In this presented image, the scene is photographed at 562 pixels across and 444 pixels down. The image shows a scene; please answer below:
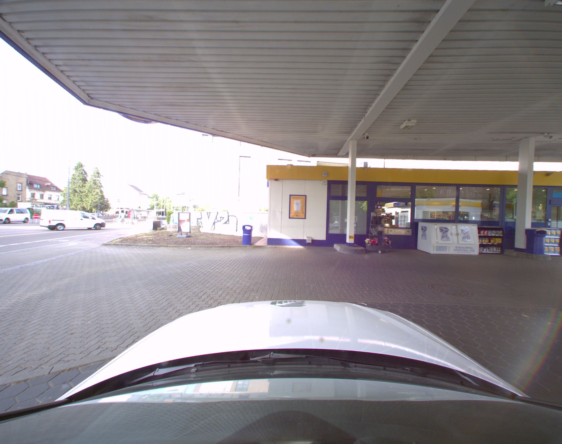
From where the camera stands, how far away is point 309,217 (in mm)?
9350

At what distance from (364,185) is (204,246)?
7.64m

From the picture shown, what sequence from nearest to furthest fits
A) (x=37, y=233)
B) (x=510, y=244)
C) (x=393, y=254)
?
(x=393, y=254) → (x=510, y=244) → (x=37, y=233)

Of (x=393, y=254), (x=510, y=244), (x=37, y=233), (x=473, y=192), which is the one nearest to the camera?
(x=393, y=254)

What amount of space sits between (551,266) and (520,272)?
1.79 meters

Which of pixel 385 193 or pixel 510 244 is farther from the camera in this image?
pixel 385 193

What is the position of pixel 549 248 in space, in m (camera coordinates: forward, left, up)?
(8.54, -10.75, -1.13)

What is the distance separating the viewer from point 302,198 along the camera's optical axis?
30.6 feet

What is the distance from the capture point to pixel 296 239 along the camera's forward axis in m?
9.42

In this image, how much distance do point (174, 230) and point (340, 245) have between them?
16.2 m

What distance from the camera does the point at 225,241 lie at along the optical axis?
35.4 feet

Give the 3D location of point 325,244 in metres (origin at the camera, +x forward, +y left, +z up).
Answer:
(9.33, -1.78, -1.06)

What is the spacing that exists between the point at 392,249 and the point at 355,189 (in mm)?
3042

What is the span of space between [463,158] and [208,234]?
16.4 metres

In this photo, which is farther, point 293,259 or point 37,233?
point 37,233

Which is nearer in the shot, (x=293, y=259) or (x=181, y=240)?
(x=293, y=259)

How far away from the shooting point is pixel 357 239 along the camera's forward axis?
9.32m

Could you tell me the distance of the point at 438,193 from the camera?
40.1 ft

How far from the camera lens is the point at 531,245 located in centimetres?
785

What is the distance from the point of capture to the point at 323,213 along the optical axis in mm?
9344

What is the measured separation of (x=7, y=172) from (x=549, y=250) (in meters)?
100

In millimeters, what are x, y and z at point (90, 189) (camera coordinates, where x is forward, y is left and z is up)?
(63057, 58423, 9290)

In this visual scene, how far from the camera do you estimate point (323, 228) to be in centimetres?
934
